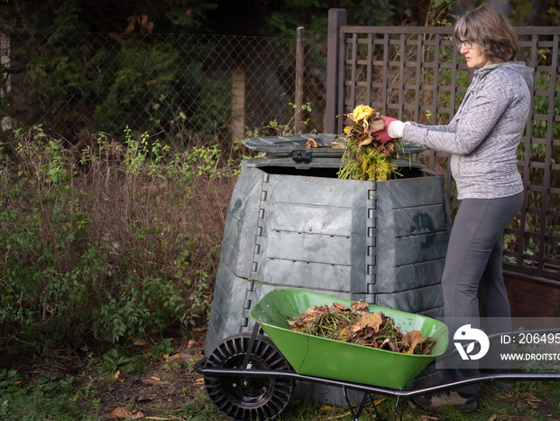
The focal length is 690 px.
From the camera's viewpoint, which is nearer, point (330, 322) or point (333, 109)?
point (330, 322)

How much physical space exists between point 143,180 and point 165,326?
1.19m

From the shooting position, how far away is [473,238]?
3.35 metres

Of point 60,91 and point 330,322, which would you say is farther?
point 60,91

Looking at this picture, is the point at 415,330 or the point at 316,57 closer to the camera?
the point at 415,330

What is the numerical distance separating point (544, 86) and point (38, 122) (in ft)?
16.7

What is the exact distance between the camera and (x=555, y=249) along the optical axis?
642 cm

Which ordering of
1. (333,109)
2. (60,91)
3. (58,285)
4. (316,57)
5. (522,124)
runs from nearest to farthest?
(522,124) < (58,285) < (333,109) < (60,91) < (316,57)

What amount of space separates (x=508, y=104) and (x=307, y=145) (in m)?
1.19

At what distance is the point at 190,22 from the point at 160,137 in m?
1.42

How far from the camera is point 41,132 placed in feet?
16.4

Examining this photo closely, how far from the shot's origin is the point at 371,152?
3.51m

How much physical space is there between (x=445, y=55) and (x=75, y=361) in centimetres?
473

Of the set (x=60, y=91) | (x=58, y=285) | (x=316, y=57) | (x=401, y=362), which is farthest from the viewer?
(x=316, y=57)

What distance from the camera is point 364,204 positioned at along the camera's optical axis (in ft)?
11.5

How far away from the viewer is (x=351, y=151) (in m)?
3.56

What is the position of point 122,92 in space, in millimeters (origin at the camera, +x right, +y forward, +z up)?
(-1768, 7762, 1319)

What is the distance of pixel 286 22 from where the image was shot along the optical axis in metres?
9.42

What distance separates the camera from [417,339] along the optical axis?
9.79 ft

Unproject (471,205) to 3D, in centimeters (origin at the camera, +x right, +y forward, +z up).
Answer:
(93, 335, 2)

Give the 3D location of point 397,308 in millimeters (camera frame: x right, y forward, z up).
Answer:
(606, 3554, -506)

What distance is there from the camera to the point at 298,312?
134 inches

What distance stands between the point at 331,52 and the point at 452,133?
2.29 meters
